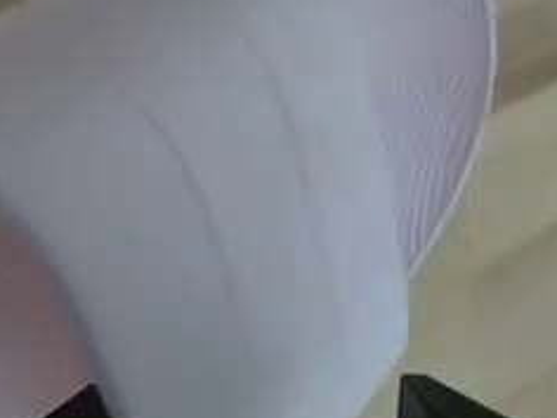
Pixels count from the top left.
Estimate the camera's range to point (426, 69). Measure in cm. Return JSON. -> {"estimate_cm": 16.0}
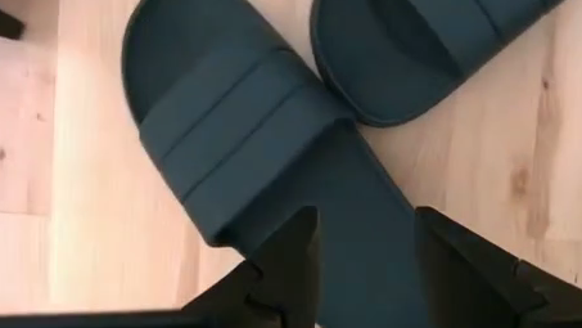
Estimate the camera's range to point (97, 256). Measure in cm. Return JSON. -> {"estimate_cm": 26.4}
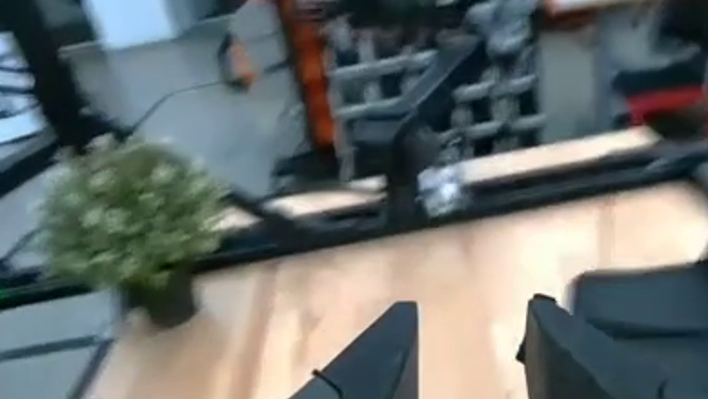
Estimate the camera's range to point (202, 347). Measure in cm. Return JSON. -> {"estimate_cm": 65.6}
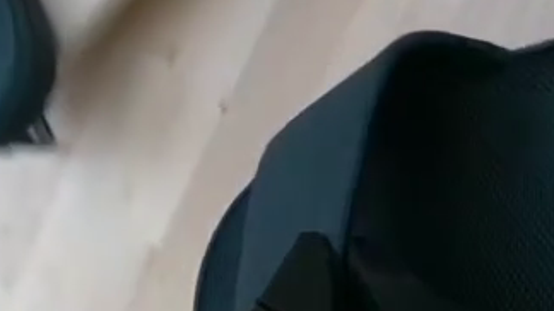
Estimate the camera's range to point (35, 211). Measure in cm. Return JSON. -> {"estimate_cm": 38.5}
